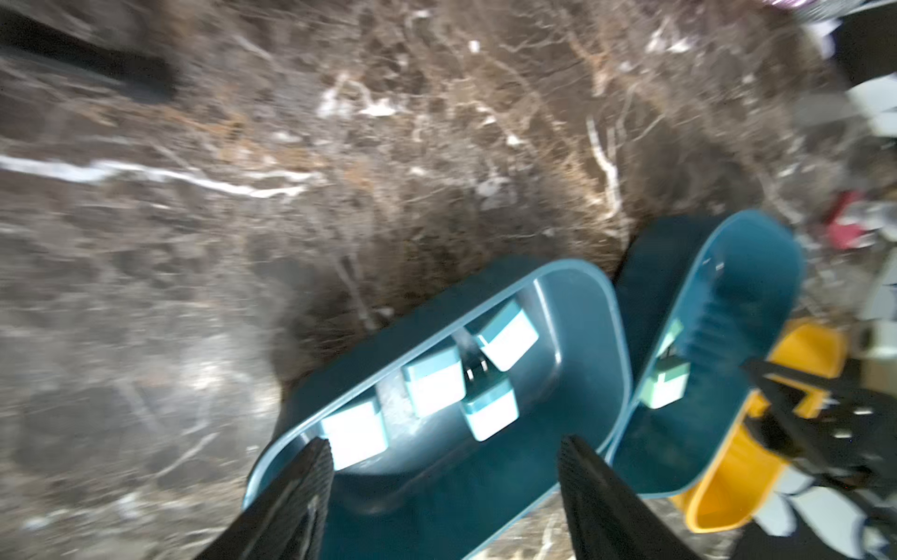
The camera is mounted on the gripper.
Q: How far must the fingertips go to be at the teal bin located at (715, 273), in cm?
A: 36.5
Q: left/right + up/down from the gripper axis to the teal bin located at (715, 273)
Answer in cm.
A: 28.0 right / 5.7 down
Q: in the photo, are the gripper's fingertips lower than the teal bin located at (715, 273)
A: yes
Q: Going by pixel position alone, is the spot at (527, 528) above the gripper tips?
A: no
